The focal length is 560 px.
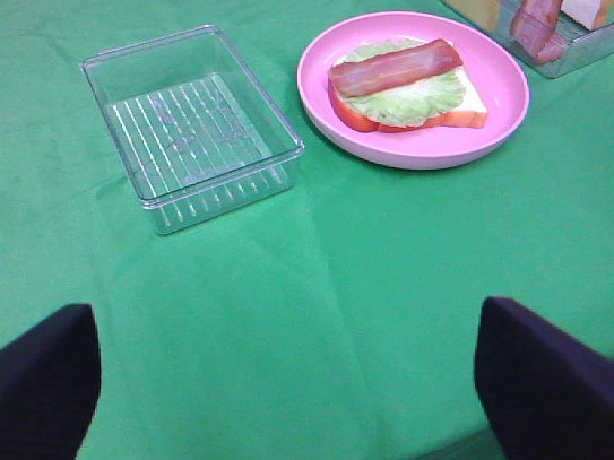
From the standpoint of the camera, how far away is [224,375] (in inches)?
14.66

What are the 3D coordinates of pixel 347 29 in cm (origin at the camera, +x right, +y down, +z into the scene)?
(4.2, -20.5, 56.2)

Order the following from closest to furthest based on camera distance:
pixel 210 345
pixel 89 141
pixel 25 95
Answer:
pixel 210 345
pixel 89 141
pixel 25 95

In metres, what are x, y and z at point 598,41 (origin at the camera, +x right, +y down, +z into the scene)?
(0.287, -0.186, 0.554)

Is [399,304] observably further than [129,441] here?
Yes

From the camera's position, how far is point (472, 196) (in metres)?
0.472

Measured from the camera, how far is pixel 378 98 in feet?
1.649

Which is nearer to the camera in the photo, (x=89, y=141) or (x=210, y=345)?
(x=210, y=345)

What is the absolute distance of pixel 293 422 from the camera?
0.357 meters

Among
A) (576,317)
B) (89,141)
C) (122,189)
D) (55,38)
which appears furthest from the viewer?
(55,38)

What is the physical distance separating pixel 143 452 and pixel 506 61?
45.6 centimetres

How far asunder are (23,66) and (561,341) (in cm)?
59.4

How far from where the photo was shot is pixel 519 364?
10.6cm

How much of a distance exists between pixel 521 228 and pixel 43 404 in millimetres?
419

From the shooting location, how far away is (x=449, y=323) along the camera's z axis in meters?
0.402

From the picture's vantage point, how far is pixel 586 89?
1.836 feet

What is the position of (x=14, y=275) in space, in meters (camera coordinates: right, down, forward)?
(-0.216, 0.033, 0.410)

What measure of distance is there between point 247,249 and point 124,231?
0.323 feet

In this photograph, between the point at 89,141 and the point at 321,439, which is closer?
the point at 321,439

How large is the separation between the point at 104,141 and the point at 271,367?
26.2 cm

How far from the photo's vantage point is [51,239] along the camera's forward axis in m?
0.430

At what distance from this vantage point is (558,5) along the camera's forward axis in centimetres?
51.1

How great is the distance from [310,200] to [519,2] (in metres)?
0.356
